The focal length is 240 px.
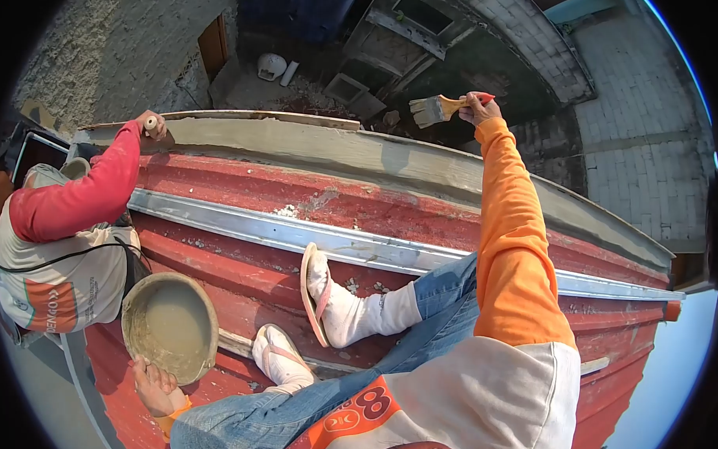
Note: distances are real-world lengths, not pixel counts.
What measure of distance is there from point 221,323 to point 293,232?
13.96 inches

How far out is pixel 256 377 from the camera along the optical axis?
0.527 meters

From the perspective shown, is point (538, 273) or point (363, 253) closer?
point (538, 273)

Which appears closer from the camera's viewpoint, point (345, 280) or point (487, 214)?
point (487, 214)

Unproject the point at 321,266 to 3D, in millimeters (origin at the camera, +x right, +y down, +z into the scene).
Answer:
(-73, 82, 459)

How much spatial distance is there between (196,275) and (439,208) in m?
0.663

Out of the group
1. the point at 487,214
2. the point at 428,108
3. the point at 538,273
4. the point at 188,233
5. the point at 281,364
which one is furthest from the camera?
the point at 188,233

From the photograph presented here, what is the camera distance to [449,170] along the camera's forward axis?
549 mm

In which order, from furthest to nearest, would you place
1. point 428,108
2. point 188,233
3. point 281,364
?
point 188,233, point 428,108, point 281,364

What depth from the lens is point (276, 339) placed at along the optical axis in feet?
1.619

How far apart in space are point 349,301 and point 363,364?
0.205m

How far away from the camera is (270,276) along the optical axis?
54.8cm

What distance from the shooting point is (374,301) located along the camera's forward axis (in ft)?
1.562

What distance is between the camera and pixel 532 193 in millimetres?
299

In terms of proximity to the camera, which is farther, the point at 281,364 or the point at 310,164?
the point at 310,164

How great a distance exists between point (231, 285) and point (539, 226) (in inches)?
25.94

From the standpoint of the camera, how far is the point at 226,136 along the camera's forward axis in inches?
22.07

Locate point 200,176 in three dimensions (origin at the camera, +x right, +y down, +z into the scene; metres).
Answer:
(-0.442, -0.135, 0.558)

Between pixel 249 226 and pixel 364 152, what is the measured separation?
32.2cm

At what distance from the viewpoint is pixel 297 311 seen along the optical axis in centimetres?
55.5

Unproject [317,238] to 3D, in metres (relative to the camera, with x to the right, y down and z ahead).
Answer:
(-0.092, 0.031, 0.528)

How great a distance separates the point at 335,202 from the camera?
0.558m

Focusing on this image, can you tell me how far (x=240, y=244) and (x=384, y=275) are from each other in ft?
1.209
